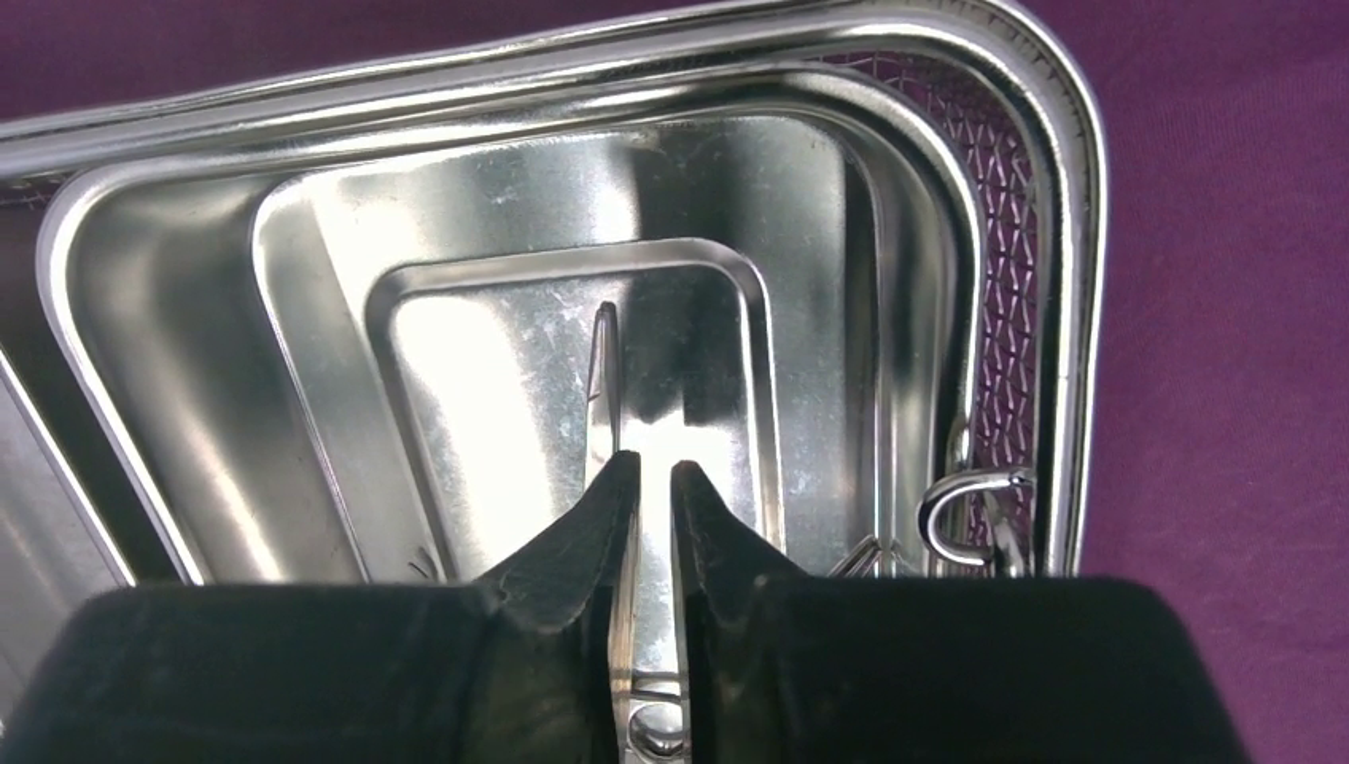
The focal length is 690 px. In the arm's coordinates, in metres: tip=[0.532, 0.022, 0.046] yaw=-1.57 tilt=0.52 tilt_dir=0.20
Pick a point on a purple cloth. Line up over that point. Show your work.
Purple cloth: pixel (1220, 75)
Going straight down, the gripper lands at: (663, 432)
Offset right in the picture: about 0.107 m
Offset up in the picture: about 0.080 m
Picture right, in the arm's axes = (cos(yaw), sin(yaw)) = (cos(-1.57), sin(-1.57)) = (0.001, -1.000)
Picture up, in the arm's axes = (-sin(yaw), cos(yaw)) = (1.000, 0.001)
Move = offset right * picture right + offset up * picture up = 0.107 * (0.001, -1.000) + 0.080 * (1.000, 0.001) = (0.080, -0.107) m
New position = tip + move = (0.532, 0.022) + (0.080, -0.107) = (0.612, -0.085) m
Length of the move = sqrt(0.080^2 + (-0.107)^2) = 0.134 m
Lined up before the move (within 0.02 m)? 0.134 >= 0.02, so no
